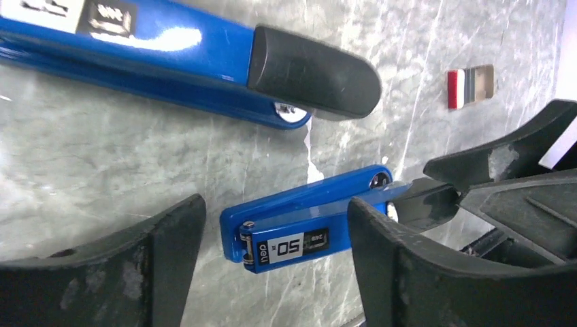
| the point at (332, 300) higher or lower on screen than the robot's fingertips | Lower |
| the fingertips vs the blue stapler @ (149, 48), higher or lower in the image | Lower |
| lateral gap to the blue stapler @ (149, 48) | Left: 4 centimetres |
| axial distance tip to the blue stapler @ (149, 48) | 1 centimetre |
